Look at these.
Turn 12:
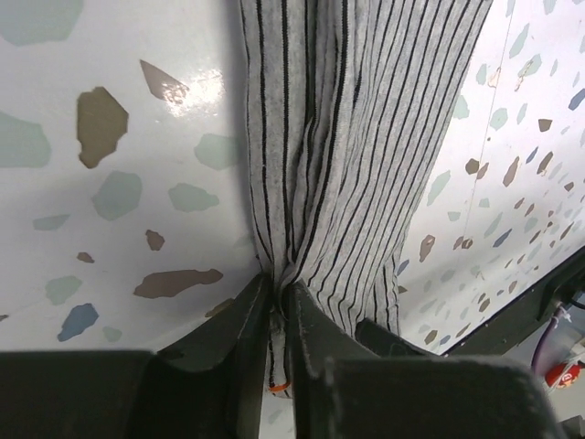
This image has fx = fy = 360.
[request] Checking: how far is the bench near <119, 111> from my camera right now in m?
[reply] That's 0.090 metres.
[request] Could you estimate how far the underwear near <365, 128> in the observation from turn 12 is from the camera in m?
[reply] It's roughly 0.126 metres from the lens.
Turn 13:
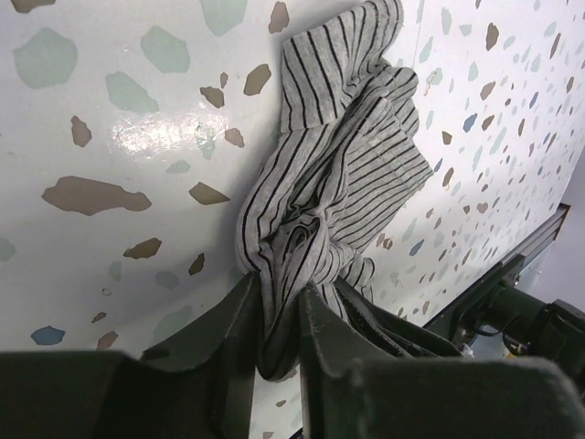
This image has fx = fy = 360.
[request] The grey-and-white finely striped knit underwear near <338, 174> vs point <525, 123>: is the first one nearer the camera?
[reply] Yep
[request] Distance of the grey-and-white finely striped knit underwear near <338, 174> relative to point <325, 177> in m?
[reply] It comes to 0.006 metres.
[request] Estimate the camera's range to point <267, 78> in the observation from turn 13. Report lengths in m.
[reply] Maybe 0.136 metres.
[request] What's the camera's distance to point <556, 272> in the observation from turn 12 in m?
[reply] The depth is 0.391 metres.
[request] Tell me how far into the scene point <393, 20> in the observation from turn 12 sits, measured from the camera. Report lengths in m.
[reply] 0.113 metres or so.
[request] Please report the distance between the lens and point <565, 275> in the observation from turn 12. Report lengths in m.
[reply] It's about 0.398 metres away.
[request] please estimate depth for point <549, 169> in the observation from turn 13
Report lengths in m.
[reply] Approximately 0.469 metres.
